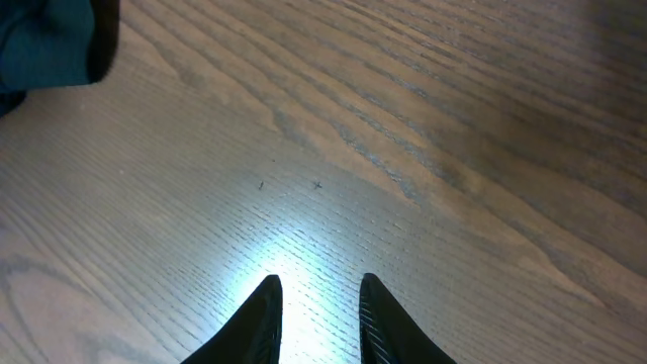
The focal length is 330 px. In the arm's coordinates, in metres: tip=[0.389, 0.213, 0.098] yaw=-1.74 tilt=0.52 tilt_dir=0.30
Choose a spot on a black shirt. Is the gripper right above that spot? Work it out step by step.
Black shirt: pixel (50, 41)
Going straight down, the gripper lands at: (366, 244)
Error right in the picture ≈ -0.238 m
Error up in the picture ≈ 0.144 m
Picture right, in the arm's axes = (cos(yaw), sin(yaw)) = (cos(-1.74), sin(-1.74)) = (-0.168, -0.986)
Picture up, in the arm's axes = (-sin(yaw), cos(yaw)) = (0.986, -0.168)
Move = error right × picture right + error up × picture up = -0.238 × (-0.168, -0.986) + 0.144 × (0.986, -0.168) = (0.182, 0.210) m
Goal = tip + move = (0.389, 0.213) + (0.182, 0.210) = (0.571, 0.423) m
Length of the move = √(0.182² + 0.210²) = 0.278 m
Lined up (within 0.02 m)? 0.278 ≥ 0.02, so no
